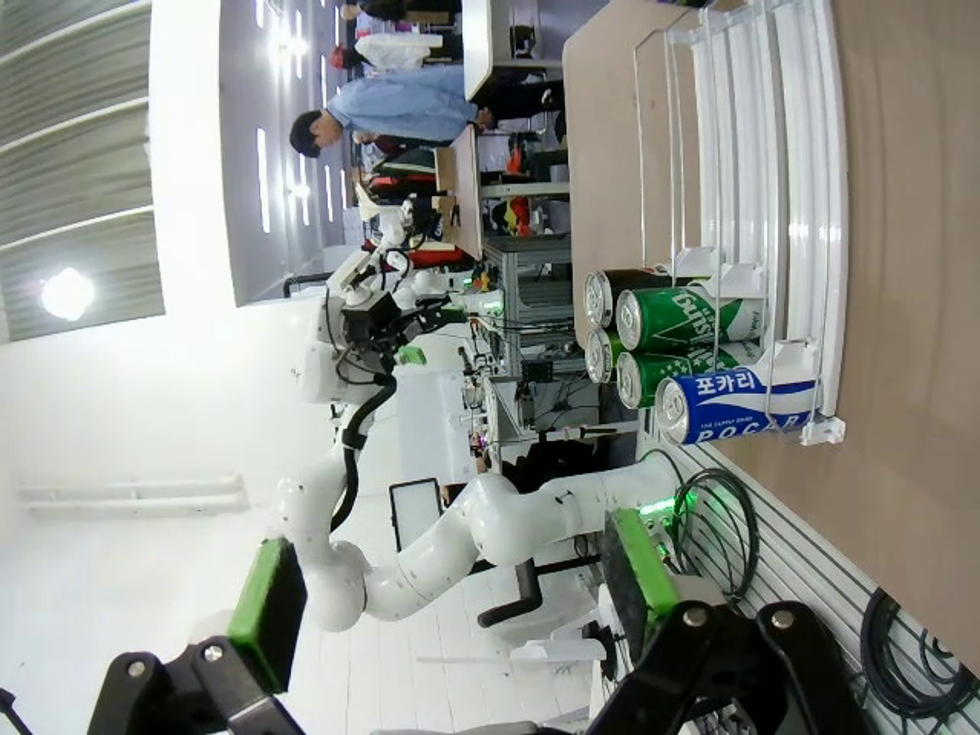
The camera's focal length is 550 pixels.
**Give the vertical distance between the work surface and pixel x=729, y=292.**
51 millimeters

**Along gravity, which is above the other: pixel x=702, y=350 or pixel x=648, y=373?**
pixel x=648, y=373

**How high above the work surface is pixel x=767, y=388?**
69 millimeters

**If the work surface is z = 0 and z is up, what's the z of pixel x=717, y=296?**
70 millimeters

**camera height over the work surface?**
334 millimeters

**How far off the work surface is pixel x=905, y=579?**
0 millimeters

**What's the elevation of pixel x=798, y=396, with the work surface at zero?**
38 millimeters

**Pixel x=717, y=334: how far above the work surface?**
72 millimeters

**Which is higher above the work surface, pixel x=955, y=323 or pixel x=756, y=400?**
pixel x=756, y=400

